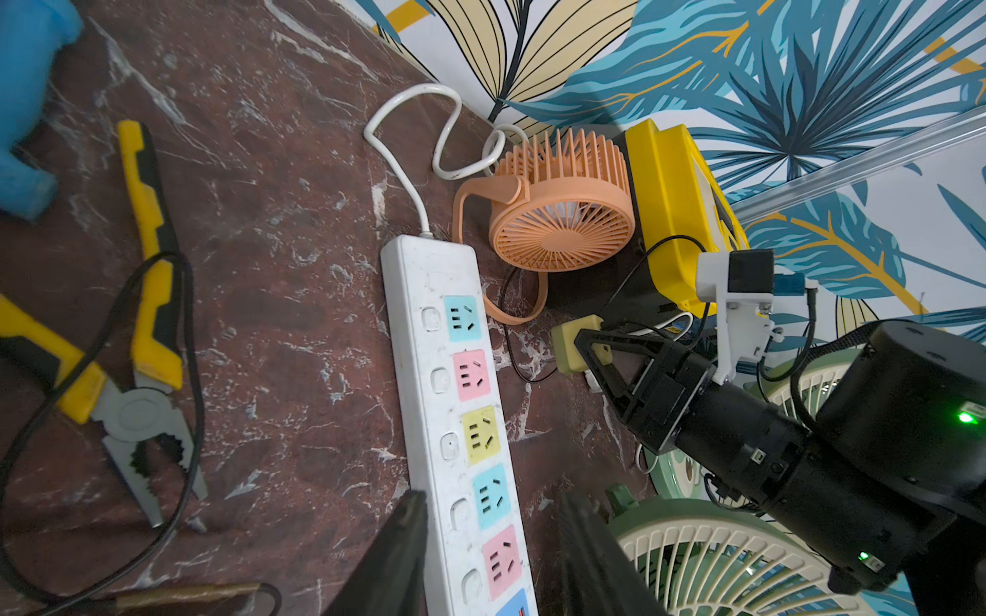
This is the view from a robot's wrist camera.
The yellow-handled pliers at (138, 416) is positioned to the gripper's left.
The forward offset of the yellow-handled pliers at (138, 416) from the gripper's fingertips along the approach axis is 4.9 cm.
